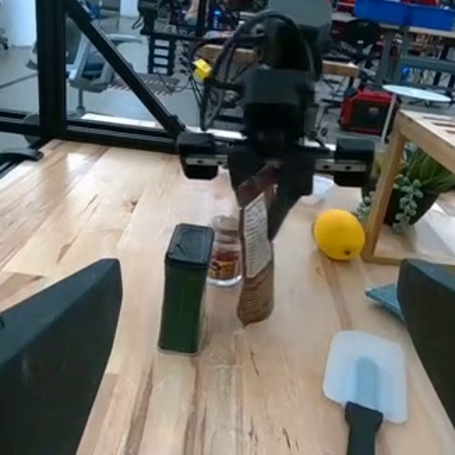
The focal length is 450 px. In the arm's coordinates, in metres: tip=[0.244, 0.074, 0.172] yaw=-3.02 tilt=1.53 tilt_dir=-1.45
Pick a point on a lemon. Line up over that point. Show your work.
Lemon: pixel (338, 230)
Where the gripper would land: below the picture
Offset right in the picture ~ 0.130 m
Offset up in the picture ~ 0.340 m
Picture right, in the arm's axes = (cos(yaw), sin(yaw)) = (cos(-3.02), sin(-3.02)) = (-0.993, -0.121)
Picture up, in the arm's axes = (-sin(yaw), cos(yaw)) = (0.121, -0.993)
Move = offset right * picture right + offset up * picture up = 0.130 * (-0.993, -0.121) + 0.340 * (0.121, -0.993) = (-0.088, -0.353) m
Goal = tip + move = (0.244, 0.074) + (-0.088, -0.353) = (0.156, -0.279) m
Length of the move = sqrt((-0.088)**2 + (-0.353)**2) = 0.364 m
Lined up already (within 0.02 m)? 0.364 >= 0.02, so no
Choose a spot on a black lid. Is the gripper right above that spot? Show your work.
Black lid: pixel (189, 251)
Where the gripper would land: below the picture
Offset right in the picture ~ -0.022 m
Offset up in the picture ~ 0.188 m
Picture right, in the arm's axes = (cos(yaw), sin(yaw)) = (cos(-3.02), sin(-3.02)) = (-0.993, -0.121)
Picture up, in the arm's axes = (-sin(yaw), cos(yaw)) = (0.121, -0.993)
Move = offset right * picture right + offset up * picture up = -0.022 * (-0.993, -0.121) + 0.188 * (0.121, -0.993) = (0.045, -0.184) m
Goal = tip + move = (0.244, 0.074) + (0.045, -0.184) = (0.289, -0.110) m
Length of the move = sqrt(0.045**2 + (-0.184)**2) = 0.189 m
Lined up (within 0.02 m)? 0.189 >= 0.02, so no
